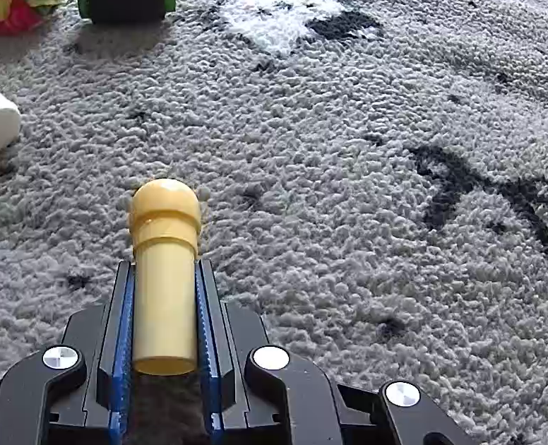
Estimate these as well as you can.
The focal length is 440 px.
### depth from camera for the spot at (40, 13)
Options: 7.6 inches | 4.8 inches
7.6 inches

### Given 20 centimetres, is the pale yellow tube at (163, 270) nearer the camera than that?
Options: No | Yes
Yes

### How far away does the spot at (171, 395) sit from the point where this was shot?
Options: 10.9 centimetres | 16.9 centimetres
10.9 centimetres

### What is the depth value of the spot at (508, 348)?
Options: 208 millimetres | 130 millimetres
130 millimetres

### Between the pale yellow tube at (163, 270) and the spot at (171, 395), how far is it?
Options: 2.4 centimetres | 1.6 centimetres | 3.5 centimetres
3.5 centimetres

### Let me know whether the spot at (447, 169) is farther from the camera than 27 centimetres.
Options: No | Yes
No

